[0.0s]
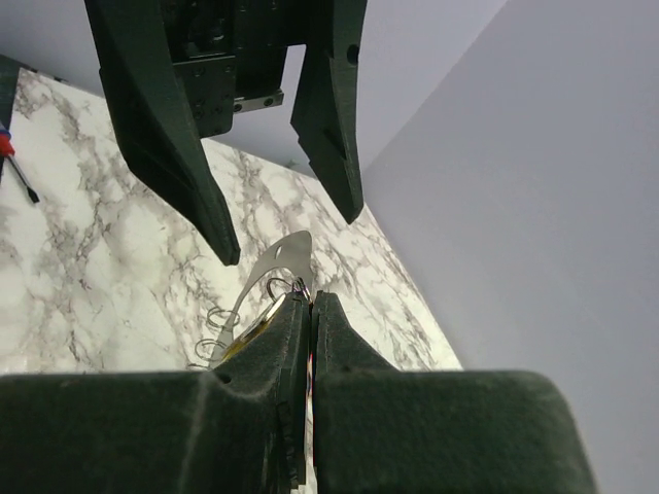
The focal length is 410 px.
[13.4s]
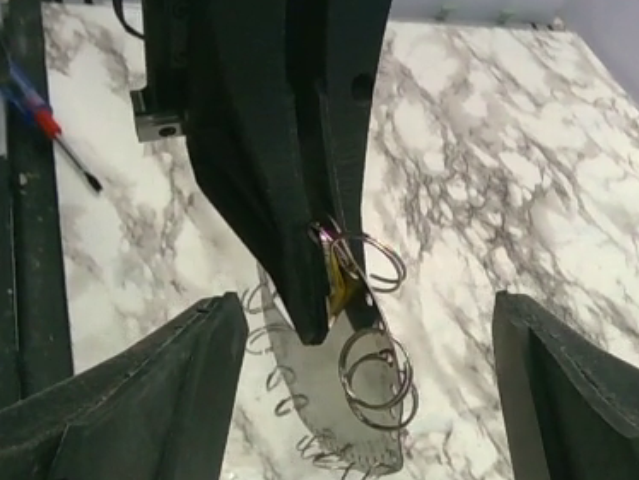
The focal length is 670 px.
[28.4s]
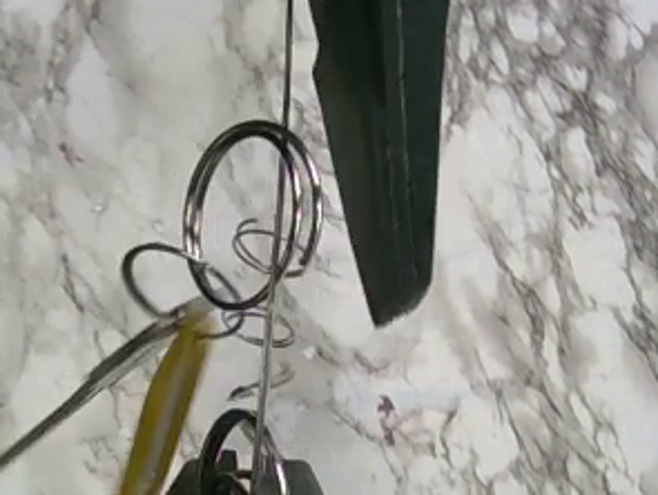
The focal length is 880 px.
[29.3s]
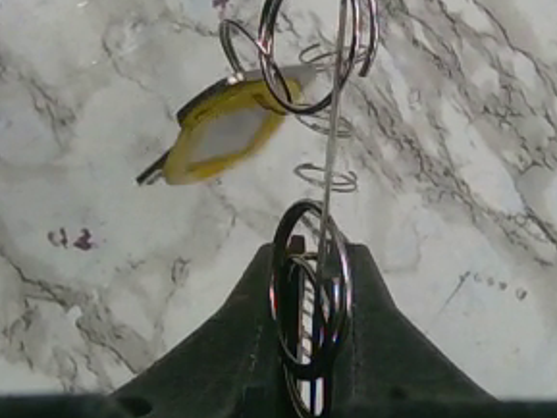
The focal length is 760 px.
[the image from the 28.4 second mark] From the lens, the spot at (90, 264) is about 16.3 inches away.
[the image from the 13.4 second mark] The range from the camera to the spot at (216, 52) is 7.0 inches.
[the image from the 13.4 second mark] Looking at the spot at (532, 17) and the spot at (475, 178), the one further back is the spot at (532, 17).
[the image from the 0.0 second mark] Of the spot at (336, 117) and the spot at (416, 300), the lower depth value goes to the spot at (336, 117).
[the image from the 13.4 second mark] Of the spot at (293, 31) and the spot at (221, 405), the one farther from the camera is the spot at (293, 31).
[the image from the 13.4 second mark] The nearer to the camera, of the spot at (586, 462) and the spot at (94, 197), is the spot at (586, 462).
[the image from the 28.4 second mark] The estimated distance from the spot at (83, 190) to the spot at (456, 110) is 8.6 inches.
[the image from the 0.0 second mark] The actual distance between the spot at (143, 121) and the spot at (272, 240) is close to 19.0 inches.
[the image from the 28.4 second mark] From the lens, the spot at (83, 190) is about 16.9 inches away.
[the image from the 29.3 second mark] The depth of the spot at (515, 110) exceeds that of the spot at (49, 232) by 2.2 inches.
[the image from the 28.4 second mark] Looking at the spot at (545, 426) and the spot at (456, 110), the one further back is the spot at (456, 110).
